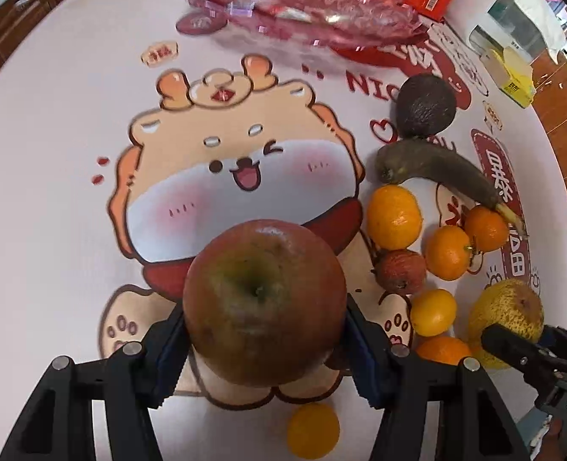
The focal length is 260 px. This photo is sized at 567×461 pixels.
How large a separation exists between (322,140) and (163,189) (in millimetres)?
118

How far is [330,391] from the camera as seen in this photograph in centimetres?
14.0

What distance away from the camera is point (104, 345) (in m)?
0.118

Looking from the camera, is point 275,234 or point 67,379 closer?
point 67,379

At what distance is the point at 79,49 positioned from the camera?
0.545 ft

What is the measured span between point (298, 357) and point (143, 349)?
0.164 ft

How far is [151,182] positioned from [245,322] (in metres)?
0.120

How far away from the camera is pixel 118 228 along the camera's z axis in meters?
0.138

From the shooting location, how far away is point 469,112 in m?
0.265

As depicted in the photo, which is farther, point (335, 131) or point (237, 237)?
point (335, 131)

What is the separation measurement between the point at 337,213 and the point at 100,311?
0.537ft

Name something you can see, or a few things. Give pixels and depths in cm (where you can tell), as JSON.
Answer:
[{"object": "yellow box", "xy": [512, 77]}, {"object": "big red apple", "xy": [264, 305], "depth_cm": 7.6}]

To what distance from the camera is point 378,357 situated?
0.233ft

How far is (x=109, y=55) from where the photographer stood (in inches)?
6.71

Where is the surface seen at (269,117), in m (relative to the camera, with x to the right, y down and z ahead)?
(-0.010, -0.084, 0.182)

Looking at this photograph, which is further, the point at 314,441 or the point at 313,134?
the point at 313,134

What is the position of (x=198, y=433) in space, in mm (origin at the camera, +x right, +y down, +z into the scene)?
(-48, 122, 116)

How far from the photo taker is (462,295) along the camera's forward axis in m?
0.182
